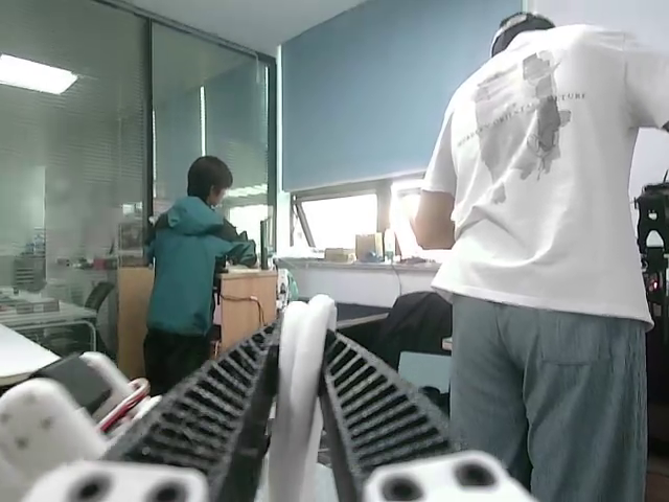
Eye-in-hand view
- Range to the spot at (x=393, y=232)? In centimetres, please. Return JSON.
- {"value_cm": 251.8}
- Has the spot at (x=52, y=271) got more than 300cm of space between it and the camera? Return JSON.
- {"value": false}
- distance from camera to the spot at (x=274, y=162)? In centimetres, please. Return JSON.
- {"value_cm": 330.4}
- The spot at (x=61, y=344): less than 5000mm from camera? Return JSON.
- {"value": true}
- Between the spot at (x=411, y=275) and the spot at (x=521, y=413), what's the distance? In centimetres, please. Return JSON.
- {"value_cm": 153.7}
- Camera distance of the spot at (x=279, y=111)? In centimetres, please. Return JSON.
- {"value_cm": 330.3}
